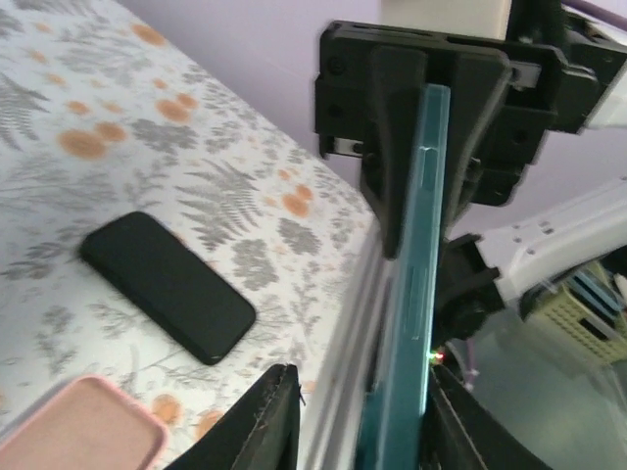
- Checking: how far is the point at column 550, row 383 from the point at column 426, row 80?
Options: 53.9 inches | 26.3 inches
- 26.3 inches
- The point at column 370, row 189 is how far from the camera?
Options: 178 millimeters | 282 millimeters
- 178 millimeters
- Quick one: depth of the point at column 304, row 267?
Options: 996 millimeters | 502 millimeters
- 502 millimeters
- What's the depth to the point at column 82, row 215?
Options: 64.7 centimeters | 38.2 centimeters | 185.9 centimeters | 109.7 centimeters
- 38.2 centimeters
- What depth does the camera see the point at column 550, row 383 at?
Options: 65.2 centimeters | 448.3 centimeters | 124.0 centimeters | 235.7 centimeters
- 65.2 centimeters
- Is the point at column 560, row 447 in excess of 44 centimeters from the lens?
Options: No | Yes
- Yes
